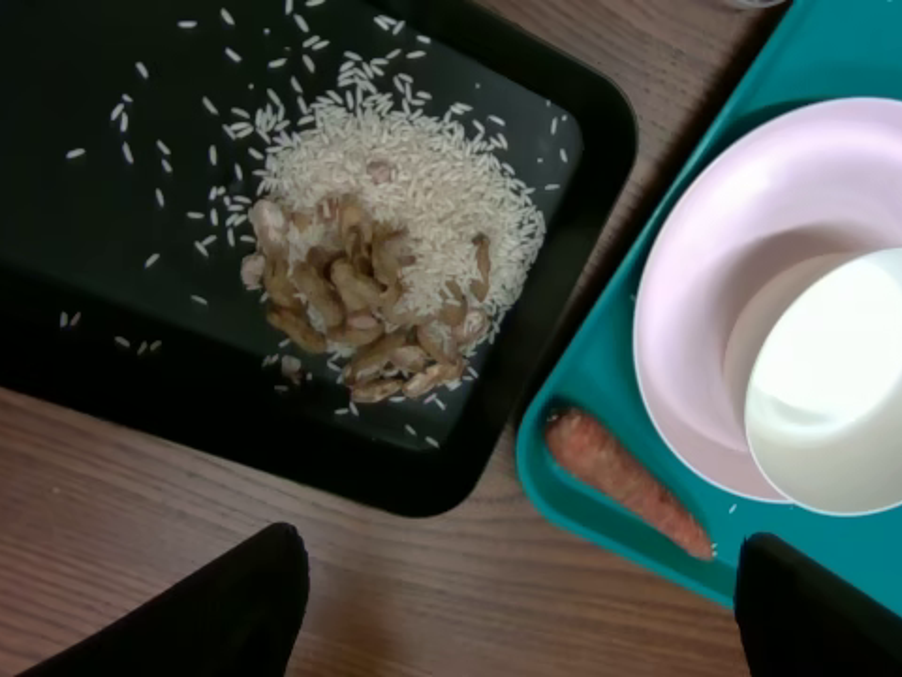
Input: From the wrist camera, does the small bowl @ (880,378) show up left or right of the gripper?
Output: right
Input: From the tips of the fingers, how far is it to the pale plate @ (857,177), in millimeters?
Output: 251 mm
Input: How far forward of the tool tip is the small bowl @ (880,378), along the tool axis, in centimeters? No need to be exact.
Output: 19 cm
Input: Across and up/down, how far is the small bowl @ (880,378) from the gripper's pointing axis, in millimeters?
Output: right: 174 mm, then down: 74 mm
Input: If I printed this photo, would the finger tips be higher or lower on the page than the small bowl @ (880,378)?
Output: lower
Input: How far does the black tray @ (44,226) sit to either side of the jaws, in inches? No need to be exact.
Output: left: 7 in
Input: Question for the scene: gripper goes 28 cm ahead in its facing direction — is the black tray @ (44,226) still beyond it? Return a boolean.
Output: false
